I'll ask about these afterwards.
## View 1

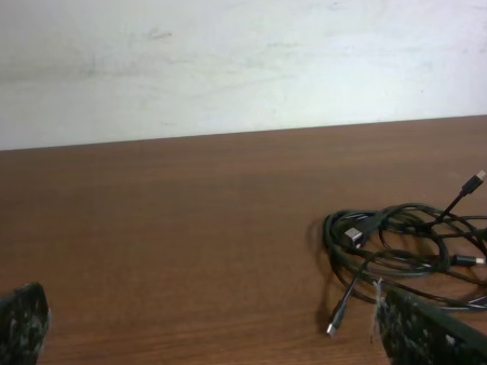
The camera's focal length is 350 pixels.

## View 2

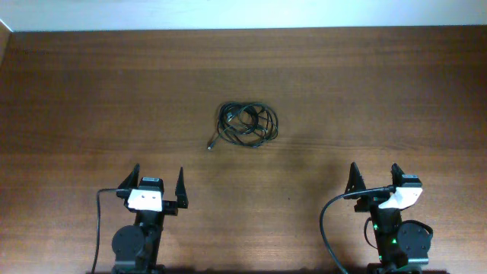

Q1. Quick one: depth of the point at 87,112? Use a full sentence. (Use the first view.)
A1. Along the camera's viewing axis, the point at 87,112 is 0.577 m out.

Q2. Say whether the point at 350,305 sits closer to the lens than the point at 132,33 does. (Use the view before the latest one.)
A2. Yes.

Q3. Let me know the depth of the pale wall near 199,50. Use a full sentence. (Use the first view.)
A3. The depth of the pale wall near 199,50 is 0.552 m.

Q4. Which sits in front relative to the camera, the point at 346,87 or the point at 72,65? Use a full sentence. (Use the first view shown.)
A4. For the point at 346,87 versus the point at 72,65, closer to the camera is the point at 72,65.

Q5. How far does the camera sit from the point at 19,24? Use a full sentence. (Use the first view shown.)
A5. The point at 19,24 lies at roughly 0.497 m from the camera.

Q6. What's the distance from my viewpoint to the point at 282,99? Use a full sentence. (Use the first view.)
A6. The point at 282,99 lies at roughly 0.613 m from the camera.

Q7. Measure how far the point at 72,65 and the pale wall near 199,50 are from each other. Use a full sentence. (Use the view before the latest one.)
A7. The segment joining the point at 72,65 and the pale wall near 199,50 has a length of 0.202 m.

